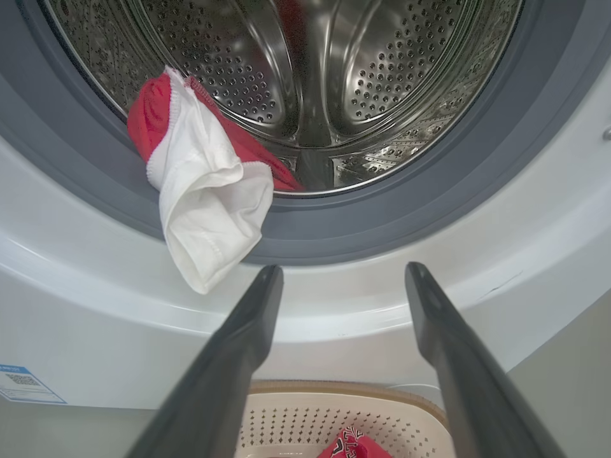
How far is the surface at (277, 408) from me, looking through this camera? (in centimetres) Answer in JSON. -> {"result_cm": 35.4}
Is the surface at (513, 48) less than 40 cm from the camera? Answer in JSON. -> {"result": true}
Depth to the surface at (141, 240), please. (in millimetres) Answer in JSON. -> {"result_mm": 236}
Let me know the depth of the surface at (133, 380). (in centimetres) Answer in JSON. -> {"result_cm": 34.4}
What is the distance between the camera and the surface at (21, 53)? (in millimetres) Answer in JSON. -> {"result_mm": 184}
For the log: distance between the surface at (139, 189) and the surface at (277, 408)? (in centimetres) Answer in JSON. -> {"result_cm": 28.2}
